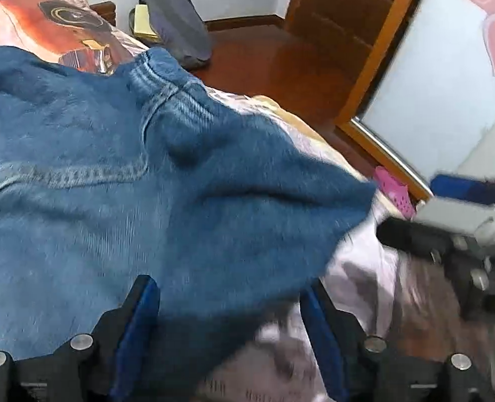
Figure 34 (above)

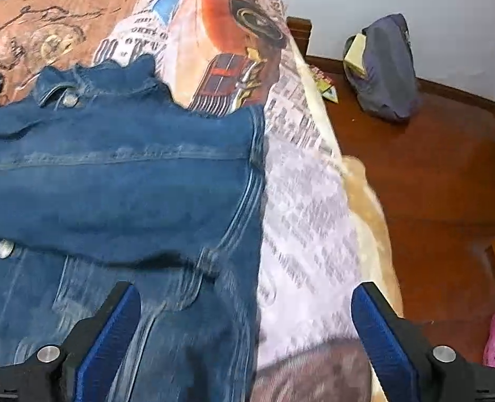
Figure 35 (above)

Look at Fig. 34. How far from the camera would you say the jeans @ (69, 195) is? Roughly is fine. 13 centimeters
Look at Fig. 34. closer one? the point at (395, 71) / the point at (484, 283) the point at (484, 283)
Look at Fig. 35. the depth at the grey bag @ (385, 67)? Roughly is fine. 123 centimeters
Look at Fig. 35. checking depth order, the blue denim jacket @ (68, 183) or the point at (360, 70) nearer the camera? the blue denim jacket @ (68, 183)
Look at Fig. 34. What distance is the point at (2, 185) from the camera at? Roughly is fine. 11 centimeters
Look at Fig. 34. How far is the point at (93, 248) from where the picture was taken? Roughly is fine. 12 centimeters
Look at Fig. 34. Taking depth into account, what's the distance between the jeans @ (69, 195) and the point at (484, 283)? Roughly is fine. 18 centimeters
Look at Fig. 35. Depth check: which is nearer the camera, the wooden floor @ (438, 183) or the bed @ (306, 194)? the bed
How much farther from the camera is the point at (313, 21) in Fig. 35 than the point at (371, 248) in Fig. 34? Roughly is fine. 111 centimeters
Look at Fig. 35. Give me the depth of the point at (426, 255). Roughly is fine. 93 centimeters
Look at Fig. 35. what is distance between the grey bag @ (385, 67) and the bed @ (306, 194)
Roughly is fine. 119 centimeters
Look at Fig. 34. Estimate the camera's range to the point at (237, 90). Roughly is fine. 130 centimeters
